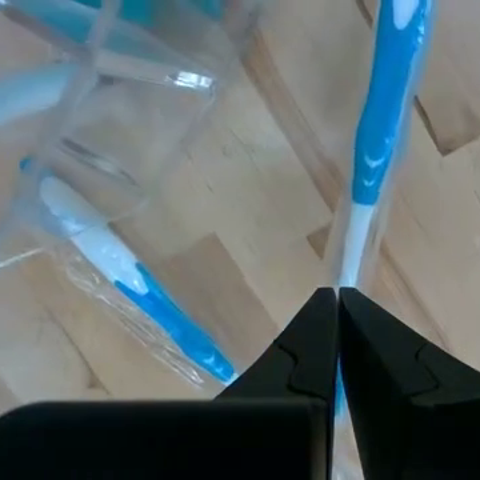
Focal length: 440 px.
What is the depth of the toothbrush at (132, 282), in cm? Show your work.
Real span ≈ 1.4 cm
Edges: (122, 292), (147, 269)
Span in pixels = √((147 - 122)² + (292 - 269)²) = 34 px
Distance from the camera = focal length · real span / span in pixels = 440 · 1.4 / 34 = 18.1 cm
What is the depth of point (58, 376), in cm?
20.1
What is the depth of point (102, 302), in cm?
18.7
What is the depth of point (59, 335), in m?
0.195
